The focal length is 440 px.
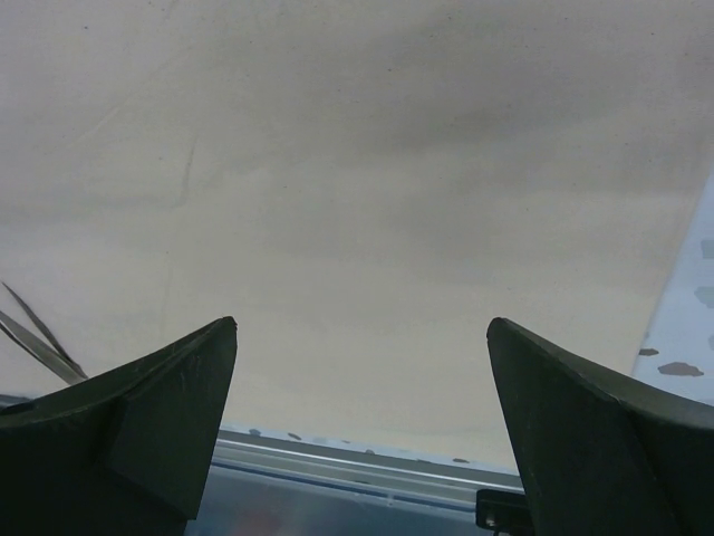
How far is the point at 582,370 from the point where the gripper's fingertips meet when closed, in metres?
0.073

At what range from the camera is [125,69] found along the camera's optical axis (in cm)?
17.9

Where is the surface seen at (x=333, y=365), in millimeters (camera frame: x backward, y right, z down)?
(-298, -22, 61)

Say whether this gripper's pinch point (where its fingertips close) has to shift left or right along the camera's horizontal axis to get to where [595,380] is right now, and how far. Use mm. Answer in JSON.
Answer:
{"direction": "right", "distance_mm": 49}

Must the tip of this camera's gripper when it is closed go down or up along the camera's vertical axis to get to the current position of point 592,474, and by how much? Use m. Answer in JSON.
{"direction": "down", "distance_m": 0.020}

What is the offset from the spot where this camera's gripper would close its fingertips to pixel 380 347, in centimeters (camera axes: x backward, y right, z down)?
(-12.3, 1.1, 2.7)

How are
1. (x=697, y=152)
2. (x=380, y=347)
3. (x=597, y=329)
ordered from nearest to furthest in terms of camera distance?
(x=697, y=152) → (x=597, y=329) → (x=380, y=347)

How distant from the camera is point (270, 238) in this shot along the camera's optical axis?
0.749ft

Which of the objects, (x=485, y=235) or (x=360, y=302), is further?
(x=360, y=302)

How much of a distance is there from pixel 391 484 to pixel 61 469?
40.0cm

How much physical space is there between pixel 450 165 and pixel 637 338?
0.135 meters

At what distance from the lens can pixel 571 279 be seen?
203 mm

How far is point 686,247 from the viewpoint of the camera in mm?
179

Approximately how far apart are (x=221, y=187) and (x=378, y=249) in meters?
0.082

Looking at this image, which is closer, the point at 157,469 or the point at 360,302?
the point at 157,469

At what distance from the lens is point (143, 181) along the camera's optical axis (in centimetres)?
22.0

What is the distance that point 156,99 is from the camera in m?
0.186

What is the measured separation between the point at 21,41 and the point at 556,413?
0.789 ft

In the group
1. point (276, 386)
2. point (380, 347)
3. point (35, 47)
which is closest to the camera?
point (35, 47)

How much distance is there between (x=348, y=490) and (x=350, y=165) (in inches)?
14.83

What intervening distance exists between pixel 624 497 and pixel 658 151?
132 millimetres

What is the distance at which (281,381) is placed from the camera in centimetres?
32.9

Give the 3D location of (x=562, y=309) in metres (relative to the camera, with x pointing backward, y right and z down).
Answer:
(-0.217, 0.098, 0.017)

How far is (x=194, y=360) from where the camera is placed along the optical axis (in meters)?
0.113

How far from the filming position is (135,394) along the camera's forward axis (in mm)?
85

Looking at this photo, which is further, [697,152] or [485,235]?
[485,235]

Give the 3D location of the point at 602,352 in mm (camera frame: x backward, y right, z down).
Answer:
(-232, 126, 41)
